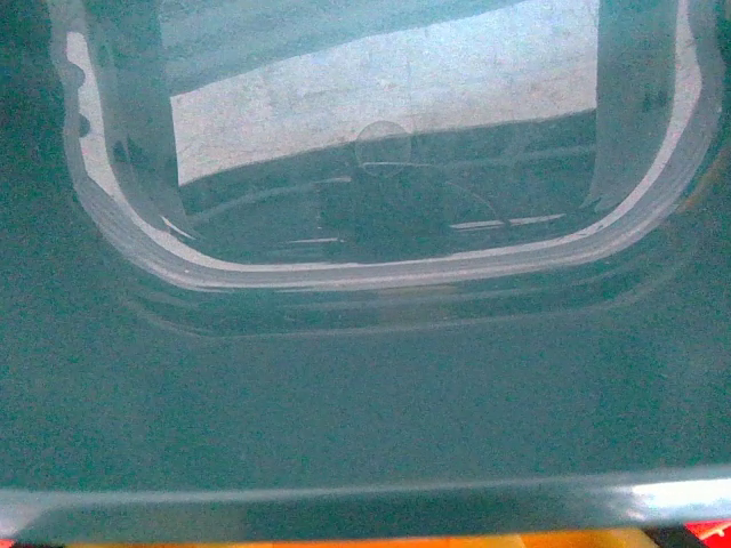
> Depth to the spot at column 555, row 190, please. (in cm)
about 10.1 centimetres
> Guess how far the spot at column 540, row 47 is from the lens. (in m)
about 0.096 metres
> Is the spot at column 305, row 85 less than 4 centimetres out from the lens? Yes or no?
no
